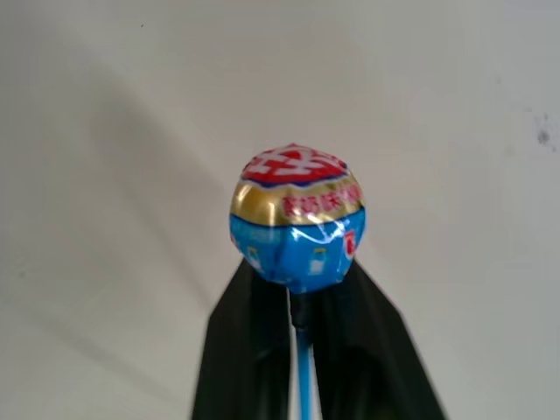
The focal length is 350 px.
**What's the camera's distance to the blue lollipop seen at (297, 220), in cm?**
6.5

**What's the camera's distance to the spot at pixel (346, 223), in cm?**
6.8

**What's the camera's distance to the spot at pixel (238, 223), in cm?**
7.1

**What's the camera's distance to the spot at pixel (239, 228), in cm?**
7.1

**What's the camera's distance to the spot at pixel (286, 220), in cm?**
6.5

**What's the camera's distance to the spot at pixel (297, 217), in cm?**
6.5

